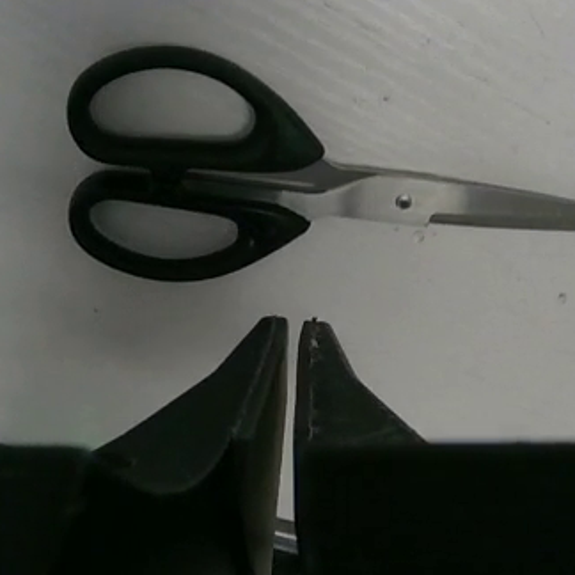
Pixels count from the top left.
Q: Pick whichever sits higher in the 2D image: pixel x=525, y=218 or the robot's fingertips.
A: Pixel x=525, y=218.
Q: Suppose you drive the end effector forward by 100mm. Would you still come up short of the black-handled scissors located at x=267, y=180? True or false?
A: False.
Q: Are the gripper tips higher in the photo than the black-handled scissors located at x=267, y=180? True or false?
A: False.
